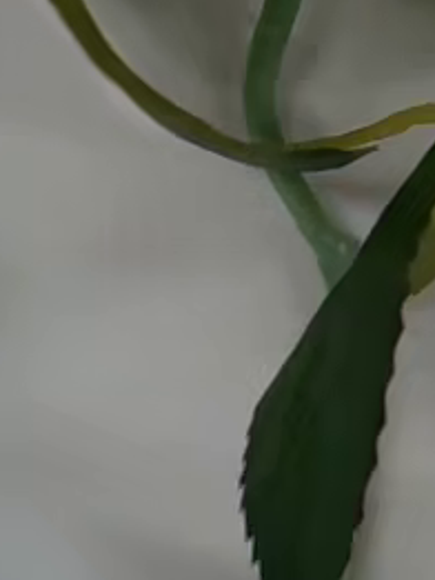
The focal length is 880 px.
What's the depth of the spot at [120, 221] in this frame? [centimeters] A rough figure will do. Reply in plain English.
The spot at [120, 221] is at a depth of 13 cm.
The spot at [351, 185] is how far from the camera? [centimeters] A rough figure will do. Reply in plain English.
In this image, the depth of the spot at [351, 185] is roughly 12 cm.
Give the depth of the spot at [158, 3] relative to the camera. [centimeters] A rough figure will do. Reply in plain English.
The spot at [158, 3] lies at roughly 12 cm from the camera.
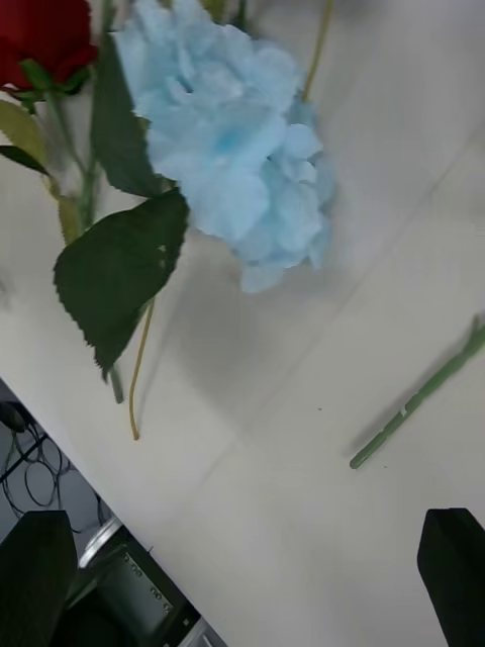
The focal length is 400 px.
What's the depth of the spot at [93, 625] in this frame? [centimeters] A rough figure will do. Reply in plain English.
The spot at [93, 625] is at a depth of 44 cm.
The spot at [288, 509] is how far from the camera? [centimeters] A rough figure will do. Reply in plain English.
In this image, the depth of the spot at [288, 509] is roughly 29 cm.
Give the depth of the spot at [445, 466] relative to the camera. [centimeters] A rough figure will do. Reply in plain English.
The spot at [445, 466] lies at roughly 23 cm from the camera.
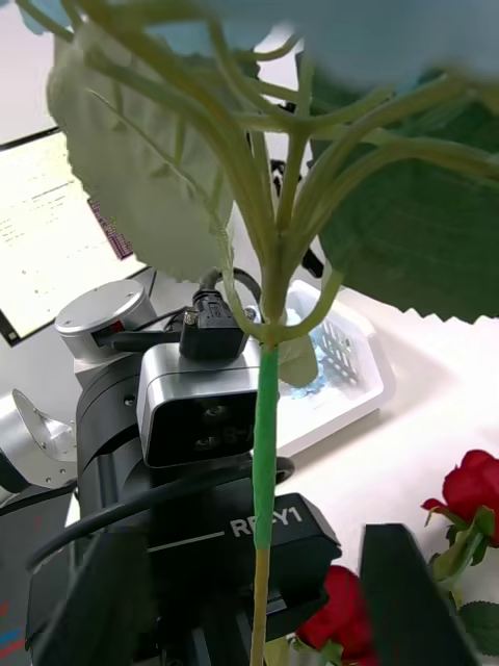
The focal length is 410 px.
What's the depth of the spot at [188, 638] in this frame? [centimeters] A rough figure will do. Reply in plain English.
The spot at [188, 638] is at a depth of 15 cm.
The spot at [452, 518] is how far from the camera? [centimeters] A rough figure will do. Reply in plain English.
In this image, the depth of the spot at [452, 518] is roughly 34 cm.
Give the depth of the spot at [98, 259] relative to the camera. [centimeters] A rough figure will do. Reply in plain English.
The spot at [98, 259] lies at roughly 168 cm from the camera.
